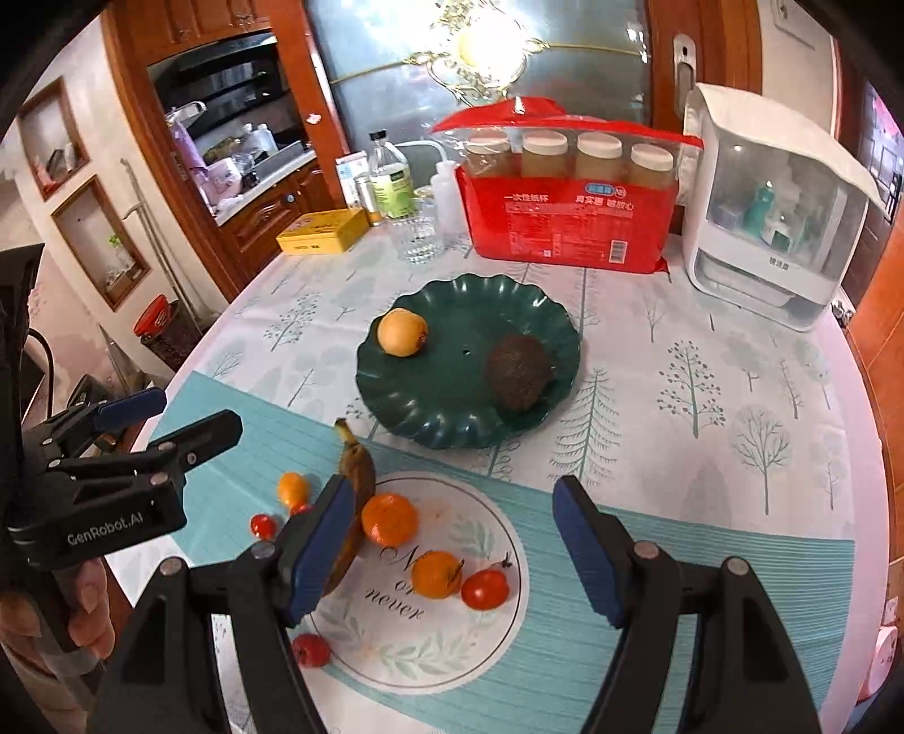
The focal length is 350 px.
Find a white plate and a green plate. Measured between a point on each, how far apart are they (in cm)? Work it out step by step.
White plate: pixel (396, 641), depth ≈ 22.7 cm
Green plate: pixel (434, 398), depth ≈ 35.7 cm
Offset in the image plane ≈ 20.0 cm
Depth offset = 35.7 − 22.7 = 13.0 cm
Total distance = √(offset in the image plane² + depth offset²) = √(20.0² + 13.0²) = 23.9 cm
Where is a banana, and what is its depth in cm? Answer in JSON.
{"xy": [356, 464], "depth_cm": 28.5}
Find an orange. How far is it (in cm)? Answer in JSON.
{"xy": [387, 516], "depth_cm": 25.7}
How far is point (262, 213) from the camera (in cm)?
125.7
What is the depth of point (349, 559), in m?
0.255
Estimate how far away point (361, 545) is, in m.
0.282
